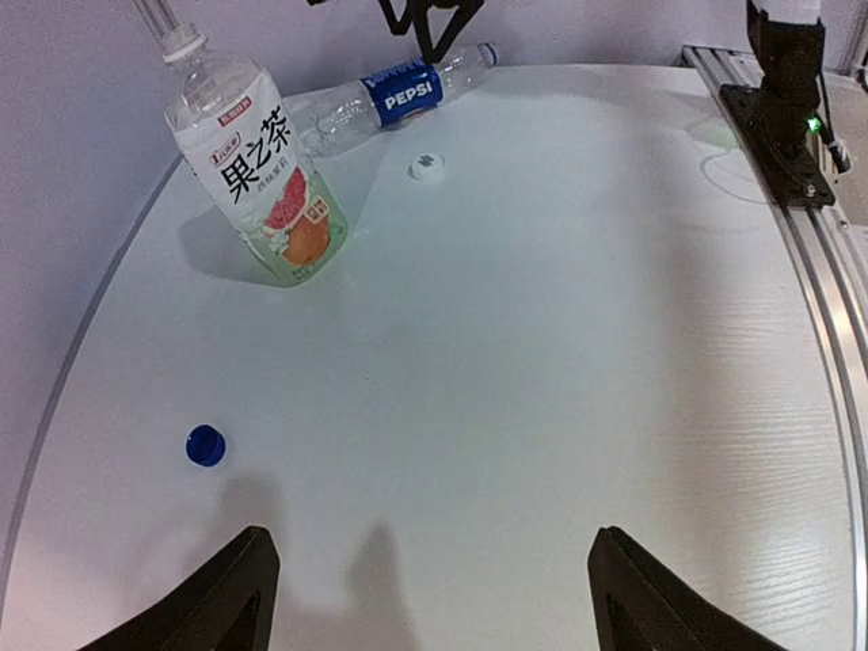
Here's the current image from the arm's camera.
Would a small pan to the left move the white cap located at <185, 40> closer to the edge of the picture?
no
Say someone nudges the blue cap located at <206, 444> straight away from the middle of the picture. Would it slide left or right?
left
